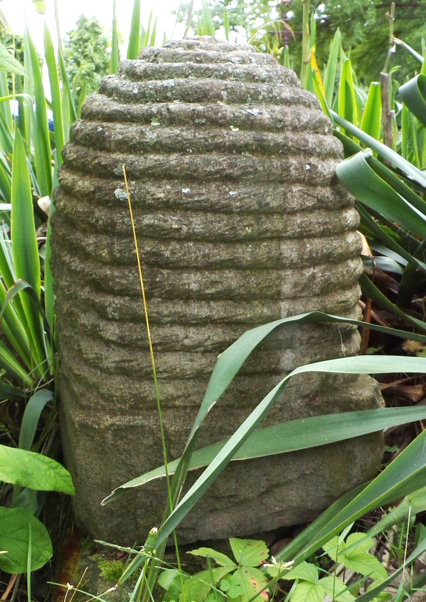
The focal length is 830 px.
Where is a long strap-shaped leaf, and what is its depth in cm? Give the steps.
Position in the image: (26, 248)
Edge pixels: (15, 131), (39, 377)
Size in the image = √((39 − 15)² + (377 − 131)²) = 247 px
True size ≈ 28.5 cm
Depth = focal length × true size ÷ size in the image = 830 × 28.5 ÷ 247 = 95.8 cm
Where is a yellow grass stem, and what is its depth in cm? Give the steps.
Position in the image: (153, 360)
Edge pixels: (123, 165), (180, 574)
Size in the image = √((180 − 123)² + (574 − 165)²) = 413 px
True size ≈ 38.4 cm
Depth = focal length × true size ÷ size in the image = 830 × 38.4 ÷ 413 = 77.2 cm
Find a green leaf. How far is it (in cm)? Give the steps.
Position in the image: (40, 123)
Edge pixels: (25, 27), (47, 195)
Size in the image = √((47 − 25)² + (195 − 27)²) = 169 px
True size ≈ 22.4 cm
Depth = focal length × true size ÷ size in the image = 830 × 22.4 ÷ 169 = 110.0 cm
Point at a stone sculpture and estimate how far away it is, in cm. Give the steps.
Position in the image: (203, 286)
Edge pixels: (203, 37), (203, 535)
Size in the image = 535 − 37 = 498 px
True size ≈ 48.9 cm
Depth = focal length × true size ÷ size in the image = 830 × 48.9 ÷ 498 = 81.5 cm
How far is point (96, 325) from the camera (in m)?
0.817
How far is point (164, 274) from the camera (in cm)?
79.4
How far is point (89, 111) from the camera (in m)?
0.826
